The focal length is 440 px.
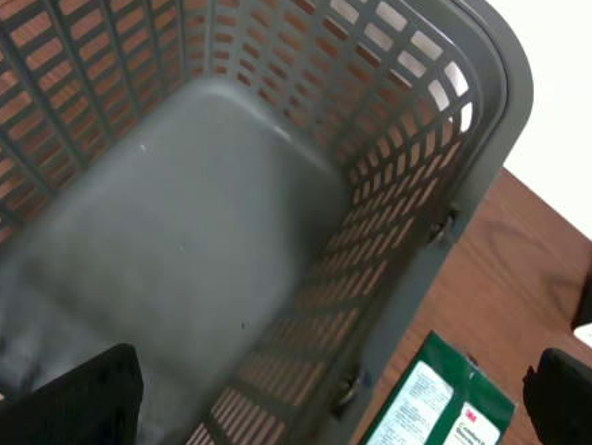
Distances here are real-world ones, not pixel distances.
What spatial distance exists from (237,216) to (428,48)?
0.844ft

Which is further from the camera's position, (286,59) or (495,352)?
(495,352)

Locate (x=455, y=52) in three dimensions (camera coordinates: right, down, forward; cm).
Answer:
(11.5, -12.2, 30.4)

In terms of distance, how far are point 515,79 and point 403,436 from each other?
1.219ft

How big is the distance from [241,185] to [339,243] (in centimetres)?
13.2

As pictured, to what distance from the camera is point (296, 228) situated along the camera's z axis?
488mm

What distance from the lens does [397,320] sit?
0.664 feet

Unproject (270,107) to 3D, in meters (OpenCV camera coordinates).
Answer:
(-0.028, -0.131, 0.509)

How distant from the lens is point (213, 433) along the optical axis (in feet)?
1.115

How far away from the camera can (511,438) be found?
49.5cm

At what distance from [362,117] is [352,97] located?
2.4cm

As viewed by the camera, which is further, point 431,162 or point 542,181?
point 542,181

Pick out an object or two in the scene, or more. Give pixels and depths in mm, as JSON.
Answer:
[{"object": "pouch", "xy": [438, 413], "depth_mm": 472}, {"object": "basket", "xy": [499, 72], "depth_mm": 272}]

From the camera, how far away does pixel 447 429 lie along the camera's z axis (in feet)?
1.536

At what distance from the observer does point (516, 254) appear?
57.0 cm

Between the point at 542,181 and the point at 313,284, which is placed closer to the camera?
the point at 313,284

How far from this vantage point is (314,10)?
36.1 cm

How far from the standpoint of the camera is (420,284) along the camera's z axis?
20.9 centimetres
